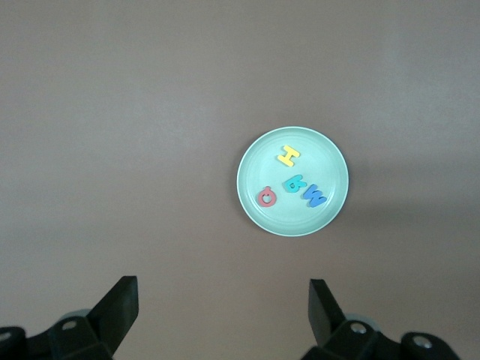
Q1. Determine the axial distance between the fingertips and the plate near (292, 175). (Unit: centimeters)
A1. About 38.3cm along the axis.

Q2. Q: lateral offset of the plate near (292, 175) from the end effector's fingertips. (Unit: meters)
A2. For the plate near (292, 175): 0.104m right.

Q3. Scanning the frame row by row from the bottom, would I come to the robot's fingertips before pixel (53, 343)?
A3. No.

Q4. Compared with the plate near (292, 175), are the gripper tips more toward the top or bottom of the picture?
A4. The gripper tips are nearer the bottom of the picture than the plate near (292, 175).

